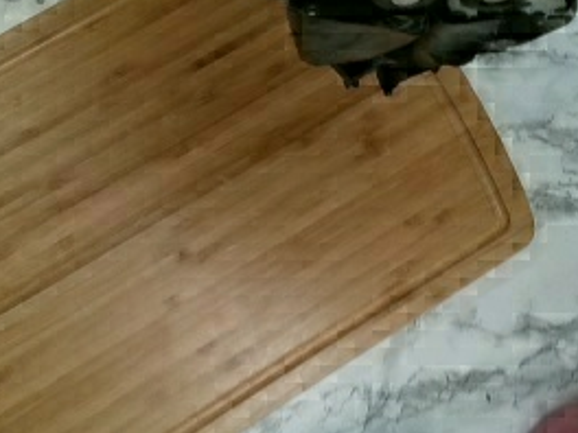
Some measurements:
[request] Give me the range from the camera to the spot at pixel (x=33, y=53). Answer in centimeters. Leave out the unit.
[reply] 43.7
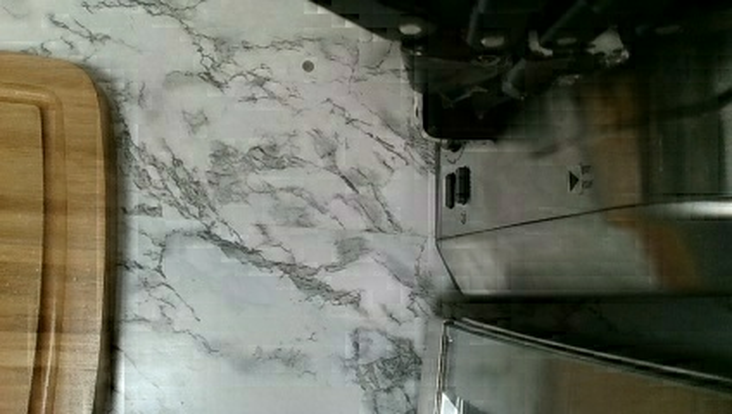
[request] Give me the range from the camera to the spot at pixel (x=487, y=366). Answer in centimeters. Leave out the unit.
[reply] 19.0
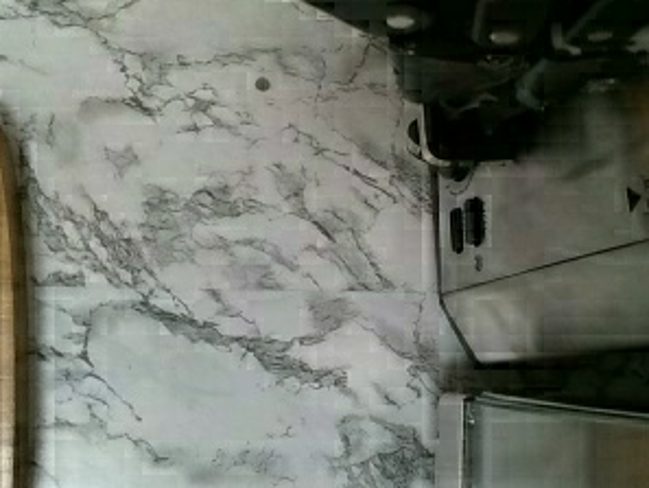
[request] Give me the range from the camera to the spot at pixel (x=396, y=475). Answer in centimeters. Leave out the unit.
[reply] 26.8
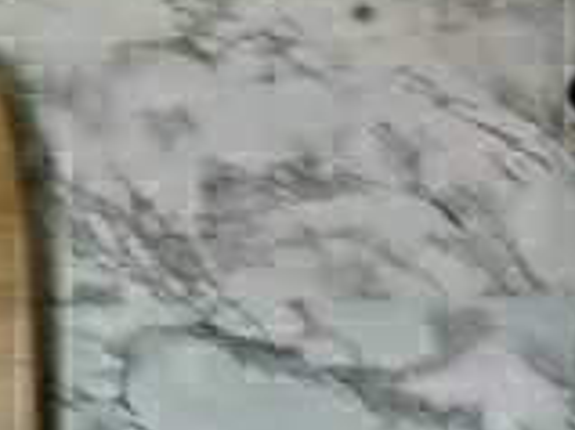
[request] Give me the range from the camera to the spot at pixel (x=88, y=341). Answer in centimeters. Leave out the unit.
[reply] 31.9
